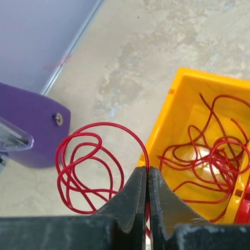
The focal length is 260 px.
* **depth separation the spot at (243, 195) to the yellow bin @ (219, 78):** 53 mm.
* **distance camera to the spot at (93, 75):** 491 mm.
* **range the spot at (84, 168) to the yellow bin @ (219, 78):** 252 mm.
* **the spot at (214, 61) range from camera:** 395 mm.
* **the spot at (84, 168) distance from viewpoint:** 430 mm.
